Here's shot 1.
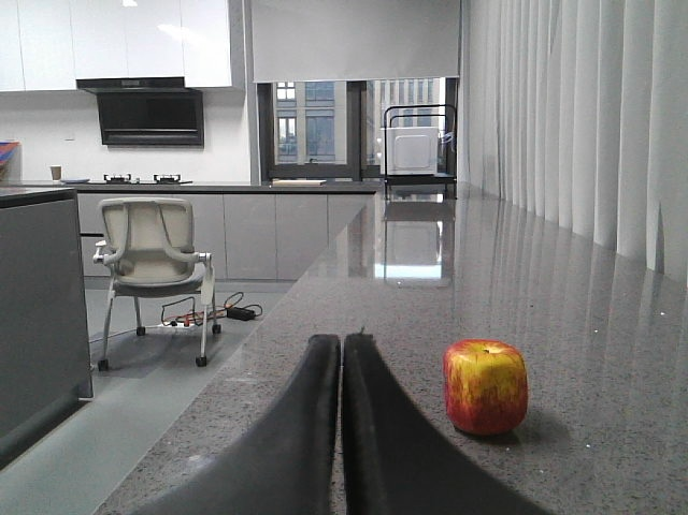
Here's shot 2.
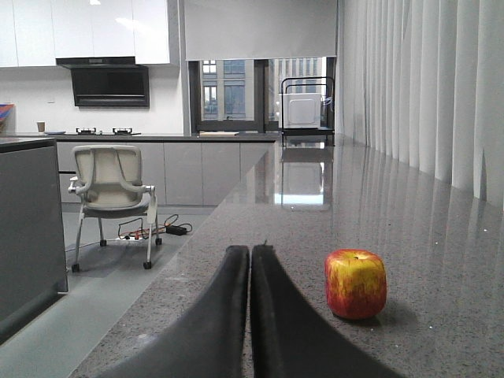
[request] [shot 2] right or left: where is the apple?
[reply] right
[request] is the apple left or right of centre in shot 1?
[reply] right
